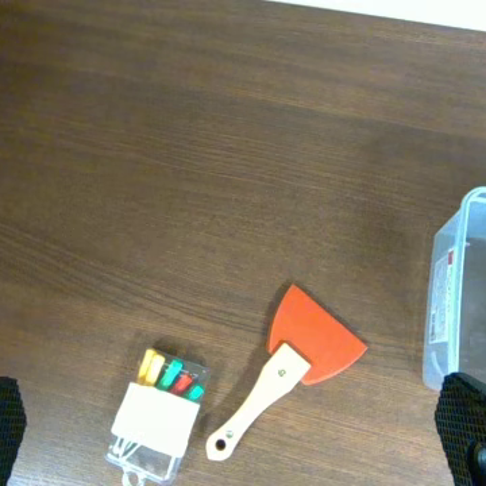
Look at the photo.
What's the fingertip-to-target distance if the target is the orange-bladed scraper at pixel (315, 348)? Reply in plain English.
357 mm, roughly.
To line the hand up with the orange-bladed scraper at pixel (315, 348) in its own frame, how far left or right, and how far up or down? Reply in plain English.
It's 81 mm to the right and 213 mm down.
